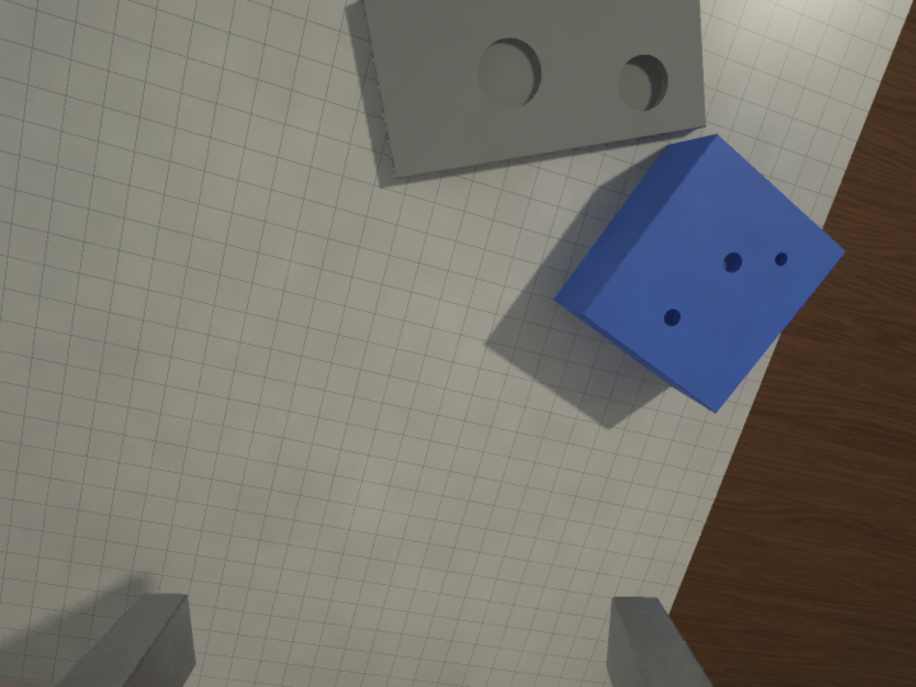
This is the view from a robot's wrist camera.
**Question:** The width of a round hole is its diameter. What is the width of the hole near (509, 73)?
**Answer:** around 2.7 cm

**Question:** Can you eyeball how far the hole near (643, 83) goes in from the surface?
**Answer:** around 0.6 cm

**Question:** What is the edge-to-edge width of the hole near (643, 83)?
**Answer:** around 2.2 cm

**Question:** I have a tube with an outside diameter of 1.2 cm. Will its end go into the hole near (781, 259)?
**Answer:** no

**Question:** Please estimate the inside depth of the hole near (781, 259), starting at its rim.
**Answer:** around 0.4 cm

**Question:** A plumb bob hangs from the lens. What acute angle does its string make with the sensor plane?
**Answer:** around 75°

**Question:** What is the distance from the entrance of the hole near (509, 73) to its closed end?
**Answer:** around 0.3 cm

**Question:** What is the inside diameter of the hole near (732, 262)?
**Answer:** around 0.8 cm

